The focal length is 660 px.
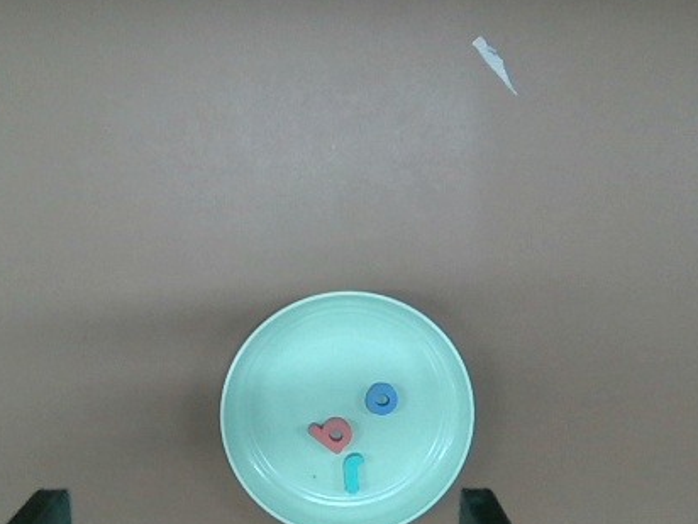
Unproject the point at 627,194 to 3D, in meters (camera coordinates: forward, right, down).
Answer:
(0.541, 0.223, -0.055)

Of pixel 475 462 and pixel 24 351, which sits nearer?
pixel 24 351

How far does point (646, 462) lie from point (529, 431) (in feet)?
0.336

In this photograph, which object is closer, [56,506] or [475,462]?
[56,506]

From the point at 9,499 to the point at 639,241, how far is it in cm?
55.6

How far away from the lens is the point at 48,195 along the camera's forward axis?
50.6cm

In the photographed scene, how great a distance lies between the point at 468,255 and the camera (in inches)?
21.07

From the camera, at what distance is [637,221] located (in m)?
0.543

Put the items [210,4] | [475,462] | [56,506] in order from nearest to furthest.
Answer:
[56,506] < [210,4] < [475,462]

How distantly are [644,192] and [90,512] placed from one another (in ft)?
1.712

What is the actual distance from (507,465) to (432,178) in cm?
24.4

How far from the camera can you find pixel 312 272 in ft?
1.728

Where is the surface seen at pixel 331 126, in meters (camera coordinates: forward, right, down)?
(0.518, -0.015, -0.107)

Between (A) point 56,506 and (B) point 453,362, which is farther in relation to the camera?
(B) point 453,362

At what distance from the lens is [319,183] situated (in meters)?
0.521

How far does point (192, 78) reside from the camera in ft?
1.663

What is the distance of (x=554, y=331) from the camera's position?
0.546m

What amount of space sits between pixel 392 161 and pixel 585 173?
15.6cm

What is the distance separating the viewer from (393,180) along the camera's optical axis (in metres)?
0.526

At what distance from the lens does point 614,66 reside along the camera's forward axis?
531 millimetres

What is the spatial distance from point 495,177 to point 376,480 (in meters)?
0.263

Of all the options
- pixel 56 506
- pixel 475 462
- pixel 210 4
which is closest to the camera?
pixel 56 506

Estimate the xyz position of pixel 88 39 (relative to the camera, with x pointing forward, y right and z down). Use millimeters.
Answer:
(498, -204, -174)
